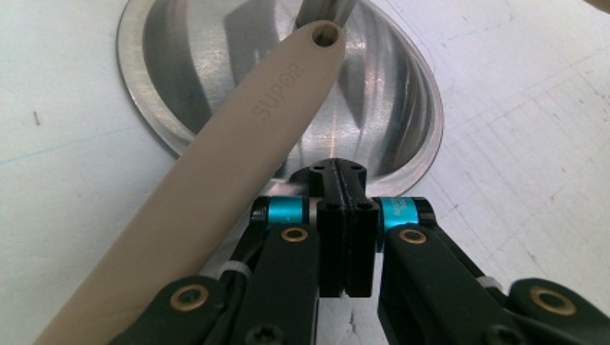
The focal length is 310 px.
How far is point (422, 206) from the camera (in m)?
0.08
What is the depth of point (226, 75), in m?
0.12
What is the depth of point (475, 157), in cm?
15.3
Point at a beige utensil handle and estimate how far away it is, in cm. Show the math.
Position in the image: (232, 160)
Endpoints: (171, 171), (235, 222)
Span in the image = √((235 − 171)² + (222 − 171)²) = 82 px
True span ≈ 1.9 cm
Depth = focal length × true span / span in the image = 310 × 1.9 / 82 = 7.2 cm
